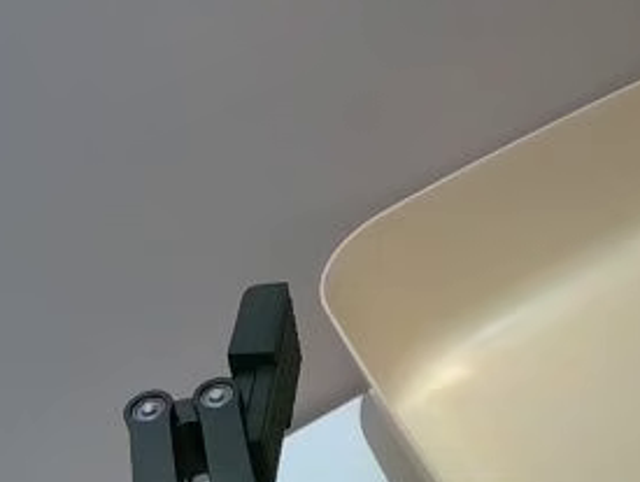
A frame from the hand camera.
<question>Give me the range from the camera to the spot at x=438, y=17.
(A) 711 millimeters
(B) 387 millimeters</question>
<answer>B</answer>
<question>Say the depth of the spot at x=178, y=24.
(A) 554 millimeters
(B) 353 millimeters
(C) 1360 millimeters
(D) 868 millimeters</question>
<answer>B</answer>
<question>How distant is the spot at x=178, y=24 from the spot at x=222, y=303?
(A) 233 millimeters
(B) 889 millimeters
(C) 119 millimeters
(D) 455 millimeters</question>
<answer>C</answer>
